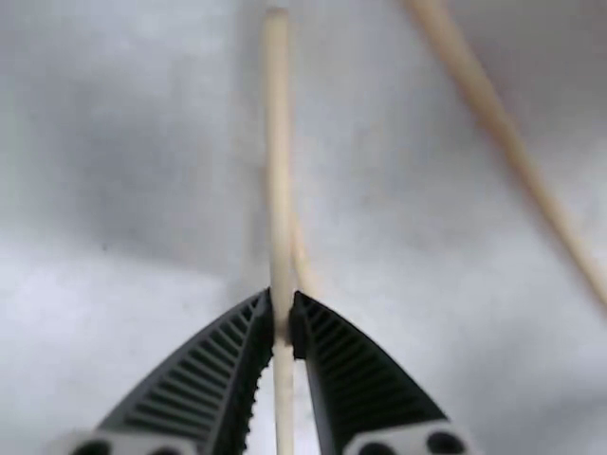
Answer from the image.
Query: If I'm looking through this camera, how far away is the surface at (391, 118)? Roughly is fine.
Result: 101 millimeters
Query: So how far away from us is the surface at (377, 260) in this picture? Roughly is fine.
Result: 129 millimeters
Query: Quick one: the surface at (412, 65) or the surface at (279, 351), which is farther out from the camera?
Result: the surface at (279, 351)
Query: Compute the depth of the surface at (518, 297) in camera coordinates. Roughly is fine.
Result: 137 millimeters
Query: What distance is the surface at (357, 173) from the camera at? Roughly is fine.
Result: 110 millimeters
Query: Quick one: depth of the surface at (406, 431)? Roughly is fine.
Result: 77 millimeters
